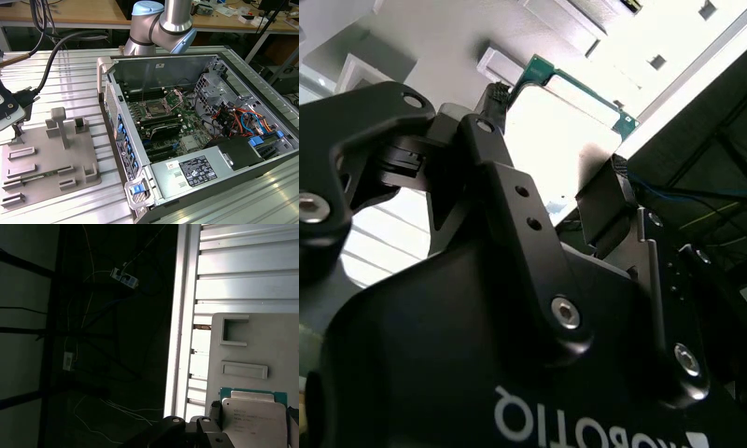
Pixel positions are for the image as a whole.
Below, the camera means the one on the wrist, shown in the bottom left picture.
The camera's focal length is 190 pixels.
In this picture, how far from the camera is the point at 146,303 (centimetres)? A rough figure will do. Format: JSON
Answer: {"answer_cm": 102}
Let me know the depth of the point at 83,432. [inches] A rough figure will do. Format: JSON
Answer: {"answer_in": 45}
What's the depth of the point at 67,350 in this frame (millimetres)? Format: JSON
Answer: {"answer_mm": 1217}
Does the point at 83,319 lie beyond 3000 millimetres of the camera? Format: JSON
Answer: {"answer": false}
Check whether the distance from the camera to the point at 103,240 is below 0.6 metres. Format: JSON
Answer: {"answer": false}
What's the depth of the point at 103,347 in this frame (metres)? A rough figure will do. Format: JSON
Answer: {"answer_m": 1.10}
